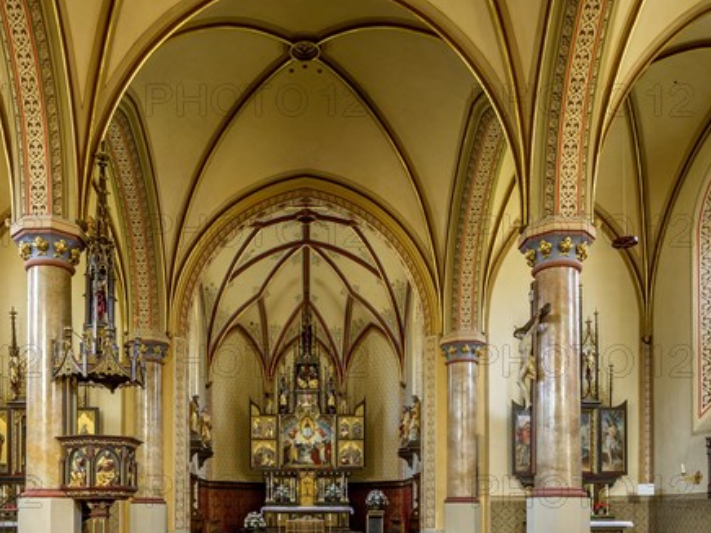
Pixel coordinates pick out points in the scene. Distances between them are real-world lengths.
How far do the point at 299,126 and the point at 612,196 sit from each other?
23.5ft

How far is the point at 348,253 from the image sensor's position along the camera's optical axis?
3531 cm

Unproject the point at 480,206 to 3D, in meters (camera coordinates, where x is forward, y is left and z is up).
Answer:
(24.68, -2.68, 1.30)

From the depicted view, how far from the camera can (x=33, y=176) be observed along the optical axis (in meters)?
15.8

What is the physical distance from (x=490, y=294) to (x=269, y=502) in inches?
593

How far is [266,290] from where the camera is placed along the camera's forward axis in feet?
127

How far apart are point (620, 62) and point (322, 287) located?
2376 centimetres

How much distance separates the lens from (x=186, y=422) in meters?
26.9

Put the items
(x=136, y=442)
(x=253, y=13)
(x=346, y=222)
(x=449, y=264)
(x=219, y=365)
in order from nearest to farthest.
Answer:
(x=136, y=442), (x=253, y=13), (x=449, y=264), (x=346, y=222), (x=219, y=365)

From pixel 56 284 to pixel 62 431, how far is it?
2.01 metres

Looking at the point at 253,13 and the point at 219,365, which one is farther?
the point at 219,365

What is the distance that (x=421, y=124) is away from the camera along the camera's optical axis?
24.2m

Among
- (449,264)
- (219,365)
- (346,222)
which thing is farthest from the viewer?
(219,365)

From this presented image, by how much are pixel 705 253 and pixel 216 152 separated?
35.0 ft

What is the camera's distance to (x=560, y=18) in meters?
16.0

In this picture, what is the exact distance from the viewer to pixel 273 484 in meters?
38.7

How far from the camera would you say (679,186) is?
2465cm

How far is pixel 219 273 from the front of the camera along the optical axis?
35.0 m

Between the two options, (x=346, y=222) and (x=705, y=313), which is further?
(x=346, y=222)

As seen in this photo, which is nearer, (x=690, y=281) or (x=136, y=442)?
(x=136, y=442)

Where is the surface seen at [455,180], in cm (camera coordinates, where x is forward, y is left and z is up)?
(2470, -215, 186)

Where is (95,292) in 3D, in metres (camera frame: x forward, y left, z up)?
(16.42, 3.77, -0.38)

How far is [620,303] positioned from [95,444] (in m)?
15.1
